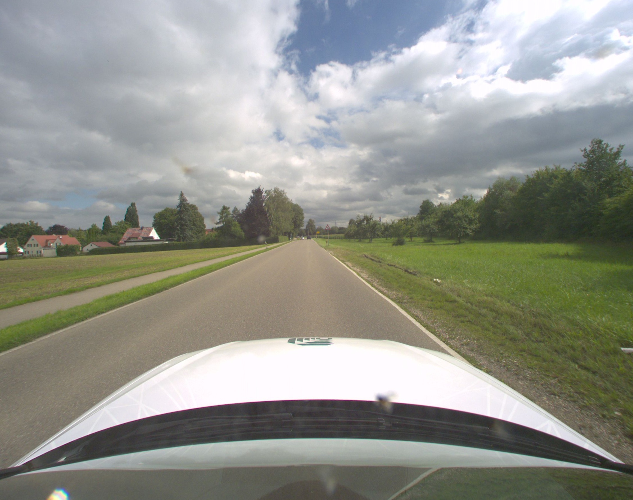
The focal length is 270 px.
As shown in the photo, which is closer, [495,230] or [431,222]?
[431,222]

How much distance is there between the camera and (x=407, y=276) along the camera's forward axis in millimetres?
9728

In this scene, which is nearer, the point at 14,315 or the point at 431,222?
the point at 14,315

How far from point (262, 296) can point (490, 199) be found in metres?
58.9

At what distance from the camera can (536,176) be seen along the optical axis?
4265cm

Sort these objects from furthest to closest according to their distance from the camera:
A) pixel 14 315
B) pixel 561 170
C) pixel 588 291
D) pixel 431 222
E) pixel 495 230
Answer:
pixel 495 230 → pixel 431 222 → pixel 561 170 → pixel 14 315 → pixel 588 291

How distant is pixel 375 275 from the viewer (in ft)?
34.9

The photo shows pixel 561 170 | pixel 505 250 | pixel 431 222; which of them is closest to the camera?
pixel 505 250

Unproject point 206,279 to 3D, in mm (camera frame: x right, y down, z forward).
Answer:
(-4240, 1117, 10397)

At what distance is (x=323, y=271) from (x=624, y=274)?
30.3ft

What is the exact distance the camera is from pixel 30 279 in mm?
22643

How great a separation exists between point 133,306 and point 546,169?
53.4 m

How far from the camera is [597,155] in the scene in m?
32.3

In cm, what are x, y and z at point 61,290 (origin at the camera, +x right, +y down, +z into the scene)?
(-1279, 200, 1330)

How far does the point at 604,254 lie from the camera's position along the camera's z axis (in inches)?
759

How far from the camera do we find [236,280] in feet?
32.2

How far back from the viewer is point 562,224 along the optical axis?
3375cm

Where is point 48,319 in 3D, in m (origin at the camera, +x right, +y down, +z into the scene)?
(-6.23, 1.59, 6.18)

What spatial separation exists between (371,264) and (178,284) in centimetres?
897

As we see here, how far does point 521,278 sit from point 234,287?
801 cm

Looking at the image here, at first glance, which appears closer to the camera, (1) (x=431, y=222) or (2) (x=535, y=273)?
(2) (x=535, y=273)

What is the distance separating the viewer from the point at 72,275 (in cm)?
2338

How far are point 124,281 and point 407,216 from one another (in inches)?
2318
